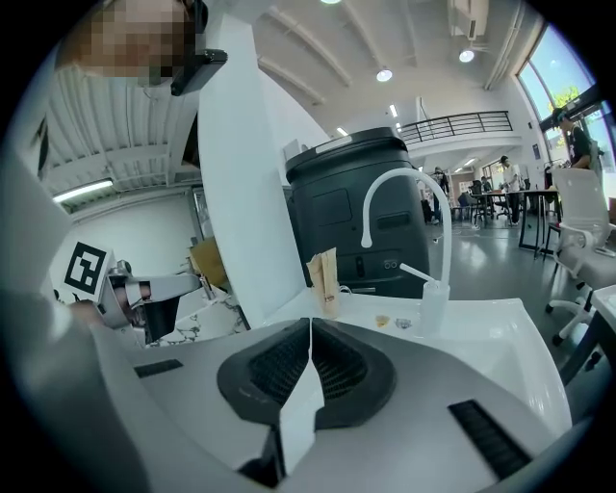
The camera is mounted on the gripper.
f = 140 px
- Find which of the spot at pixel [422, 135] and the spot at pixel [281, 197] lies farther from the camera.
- The spot at pixel [422, 135].
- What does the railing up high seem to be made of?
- dark metal
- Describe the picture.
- A fisheye view from a gripper shows a white tray holding a small brown item and a white bottle with a curved tube, with a big dark bin behind it and people in a bright, open workspace.
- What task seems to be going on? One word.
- cleaning
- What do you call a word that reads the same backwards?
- a palindrome
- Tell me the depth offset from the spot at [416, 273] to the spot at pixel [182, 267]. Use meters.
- 2.340 meters.
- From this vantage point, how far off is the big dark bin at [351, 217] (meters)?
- 0.521 meters.
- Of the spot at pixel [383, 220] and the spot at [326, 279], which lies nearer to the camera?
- The spot at [326, 279].
